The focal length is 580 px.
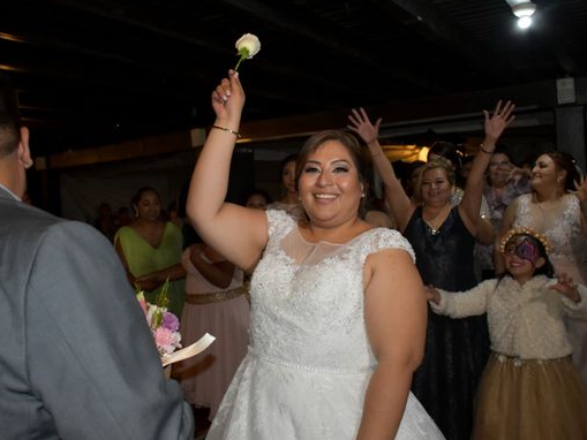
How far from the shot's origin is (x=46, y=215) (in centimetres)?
104

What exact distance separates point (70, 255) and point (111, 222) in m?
9.45

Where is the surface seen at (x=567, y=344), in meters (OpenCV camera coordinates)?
(1.43, 0.65, 3.11)

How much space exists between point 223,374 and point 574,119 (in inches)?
181

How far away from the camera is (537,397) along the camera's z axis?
301 centimetres

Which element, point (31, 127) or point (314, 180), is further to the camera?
point (31, 127)

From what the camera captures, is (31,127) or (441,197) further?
(31,127)

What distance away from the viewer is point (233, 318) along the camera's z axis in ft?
14.4

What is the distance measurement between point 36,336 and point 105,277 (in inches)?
5.9

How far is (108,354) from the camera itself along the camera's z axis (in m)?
1.00

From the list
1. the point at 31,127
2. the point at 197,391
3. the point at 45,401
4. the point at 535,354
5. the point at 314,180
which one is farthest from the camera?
the point at 31,127

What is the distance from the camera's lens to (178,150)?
898 cm

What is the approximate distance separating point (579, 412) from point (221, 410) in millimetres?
1959

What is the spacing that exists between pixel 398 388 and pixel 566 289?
1628mm

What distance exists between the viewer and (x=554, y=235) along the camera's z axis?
4132 mm

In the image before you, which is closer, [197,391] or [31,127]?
[197,391]

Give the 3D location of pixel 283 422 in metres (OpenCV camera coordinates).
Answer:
(-0.03, 0.64, 1.85)

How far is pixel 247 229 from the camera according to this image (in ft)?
6.70

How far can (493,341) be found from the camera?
127 inches

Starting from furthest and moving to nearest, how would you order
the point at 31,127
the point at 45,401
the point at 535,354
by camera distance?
the point at 31,127 > the point at 535,354 > the point at 45,401

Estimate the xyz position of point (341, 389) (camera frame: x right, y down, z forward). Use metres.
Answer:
(0.15, 0.54, 1.85)

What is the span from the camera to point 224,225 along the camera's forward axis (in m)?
1.94

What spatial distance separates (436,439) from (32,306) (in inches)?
56.9
